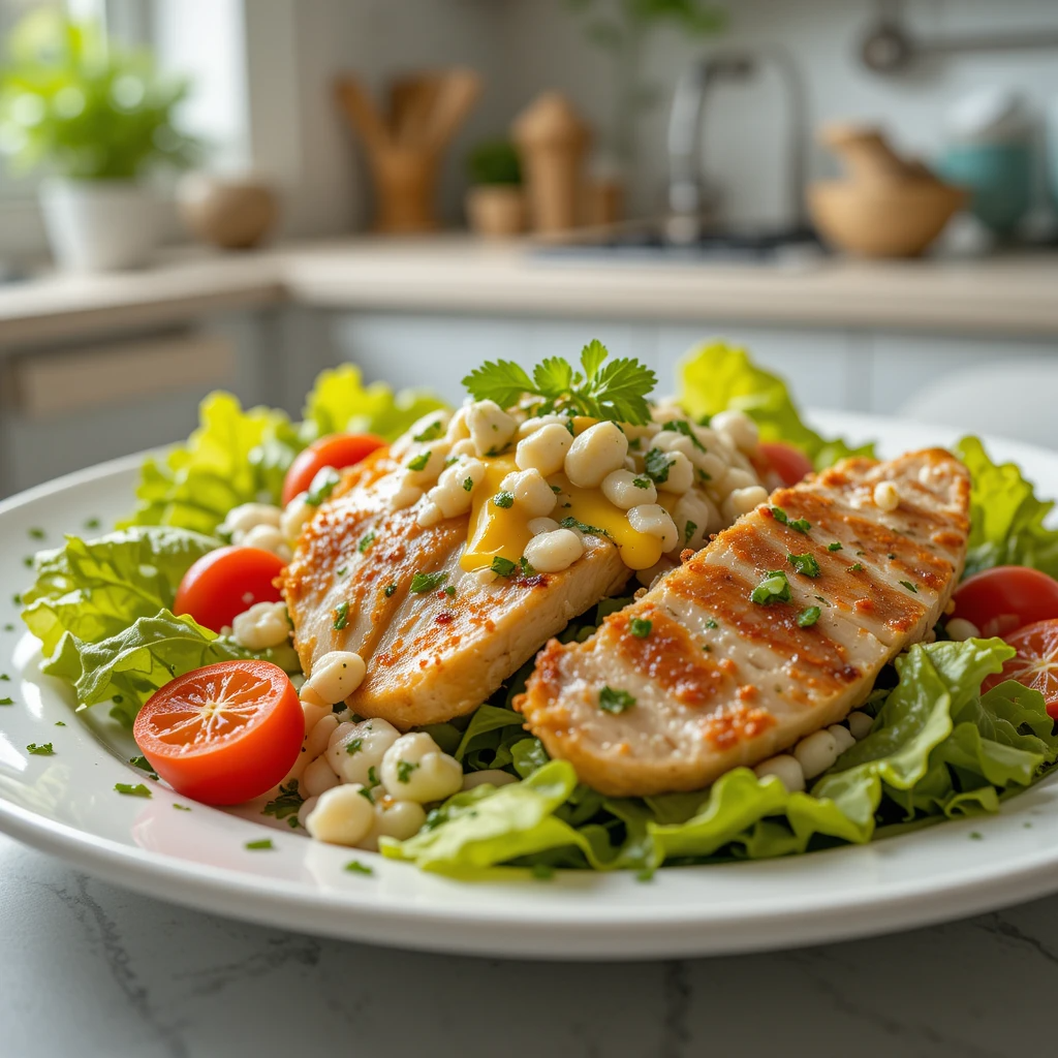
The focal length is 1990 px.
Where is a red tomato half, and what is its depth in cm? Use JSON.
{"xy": [223, 732], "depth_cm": 45.9}
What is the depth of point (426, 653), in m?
0.476
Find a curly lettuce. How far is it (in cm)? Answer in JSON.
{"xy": [752, 397], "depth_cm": 69.4}
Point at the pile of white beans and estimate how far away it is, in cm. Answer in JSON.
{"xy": [584, 467], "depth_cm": 49.4}
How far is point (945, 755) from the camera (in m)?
0.444
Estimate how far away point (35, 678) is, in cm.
50.2
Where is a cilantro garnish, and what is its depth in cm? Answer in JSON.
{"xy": [570, 385], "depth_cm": 53.0}
